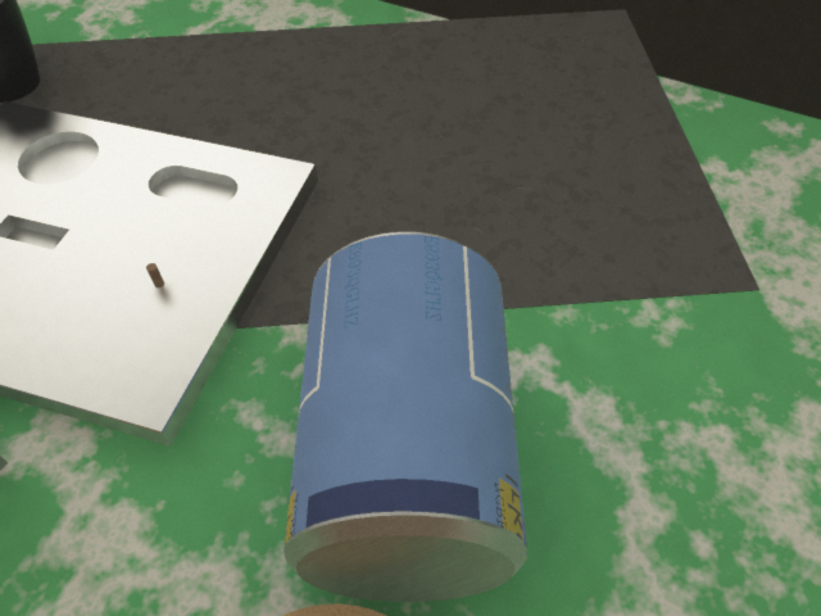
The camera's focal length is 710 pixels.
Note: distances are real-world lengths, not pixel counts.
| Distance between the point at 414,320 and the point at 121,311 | 151 millimetres |
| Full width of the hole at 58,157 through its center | 41 millimetres |
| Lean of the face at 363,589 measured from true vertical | 0° |
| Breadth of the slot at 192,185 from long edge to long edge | 23 millimetres |
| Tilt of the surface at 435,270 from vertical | 75° |
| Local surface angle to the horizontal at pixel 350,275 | 30° |
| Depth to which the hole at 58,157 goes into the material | 7 millimetres |
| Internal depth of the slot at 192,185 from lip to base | 7 millimetres |
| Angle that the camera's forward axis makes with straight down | 37° |
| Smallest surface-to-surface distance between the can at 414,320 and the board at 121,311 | 45 millimetres |
